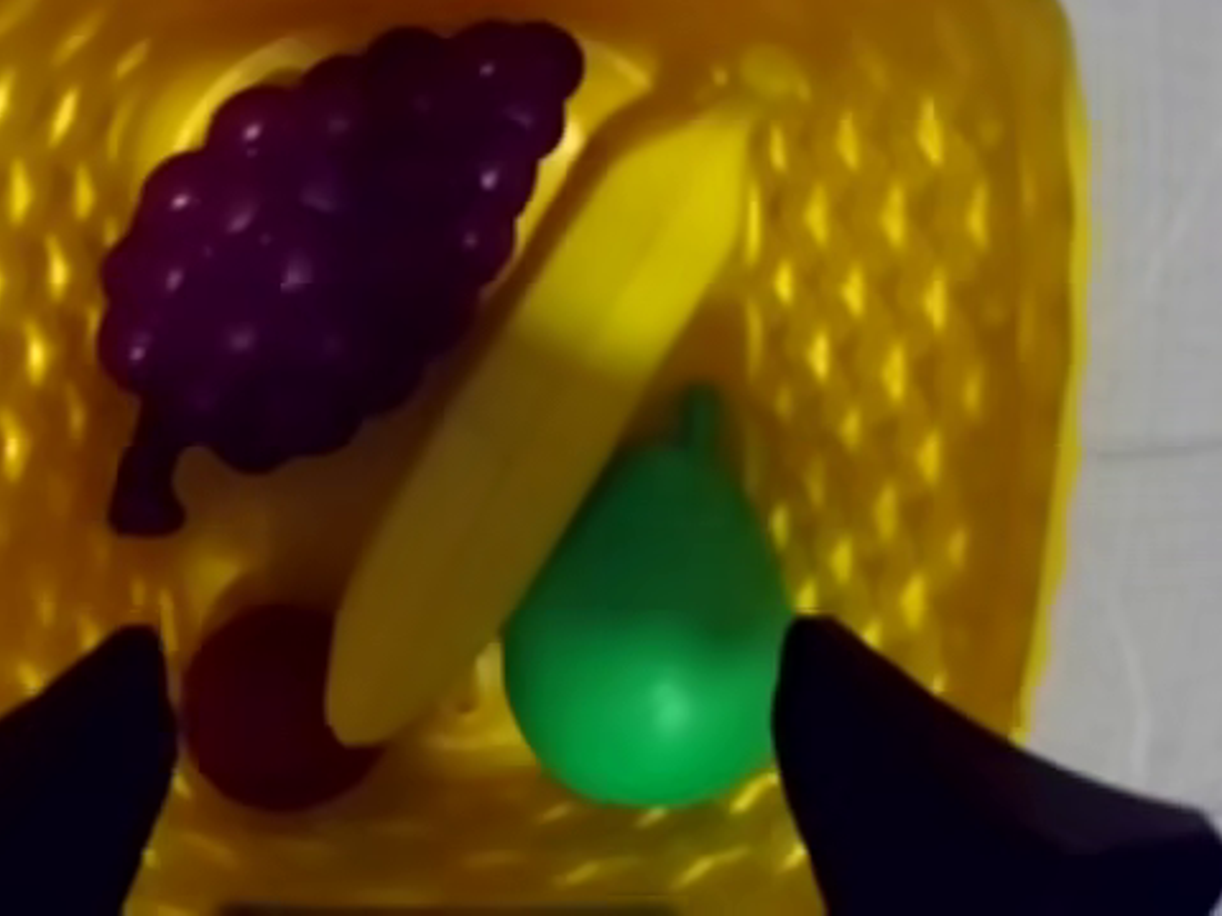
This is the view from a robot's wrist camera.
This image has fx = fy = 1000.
As far as I can tell, the pear at (649,649) is 18.7 centimetres from the camera.
Width-wise, the banana at (521,442) comes in at 3.2 centimetres.
The longest visible dimension of the banana at (521,442) is 14.7 centimetres.
The small red fruit at (269,713) appears at a camera distance of 19.9 centimetres.
